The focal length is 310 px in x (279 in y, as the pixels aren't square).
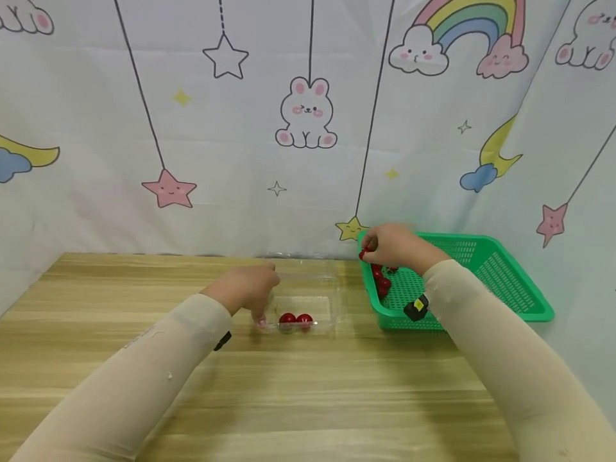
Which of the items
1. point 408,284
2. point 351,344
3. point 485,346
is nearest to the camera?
point 485,346

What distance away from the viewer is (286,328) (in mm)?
621

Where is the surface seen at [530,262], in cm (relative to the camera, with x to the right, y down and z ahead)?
(46.3, 7.3, 63.4)

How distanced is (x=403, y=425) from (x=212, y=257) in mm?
559

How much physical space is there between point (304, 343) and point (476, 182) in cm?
51.6

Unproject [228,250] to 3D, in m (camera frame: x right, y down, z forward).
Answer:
(-0.194, 0.052, 0.782)

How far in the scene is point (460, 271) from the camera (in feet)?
1.443

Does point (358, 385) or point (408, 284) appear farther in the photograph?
point (408, 284)

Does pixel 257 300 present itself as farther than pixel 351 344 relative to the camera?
No

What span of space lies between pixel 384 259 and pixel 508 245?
0.362 meters

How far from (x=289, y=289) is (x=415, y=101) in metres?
0.489

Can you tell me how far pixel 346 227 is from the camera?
754mm

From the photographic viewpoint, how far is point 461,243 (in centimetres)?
74.7

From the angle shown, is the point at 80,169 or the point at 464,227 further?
the point at 464,227

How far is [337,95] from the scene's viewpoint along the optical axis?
55.4cm

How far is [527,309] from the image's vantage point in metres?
0.596

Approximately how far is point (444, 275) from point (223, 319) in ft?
1.038

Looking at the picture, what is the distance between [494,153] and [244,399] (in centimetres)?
68.6

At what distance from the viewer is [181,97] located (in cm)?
54.4

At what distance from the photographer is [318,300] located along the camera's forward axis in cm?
68.0

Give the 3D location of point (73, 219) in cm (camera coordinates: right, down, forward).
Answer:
(-50.8, -2.7, 70.8)

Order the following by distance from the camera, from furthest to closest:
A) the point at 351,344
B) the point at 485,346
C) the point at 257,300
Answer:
the point at 351,344 > the point at 257,300 > the point at 485,346

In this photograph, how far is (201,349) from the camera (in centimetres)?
40.8
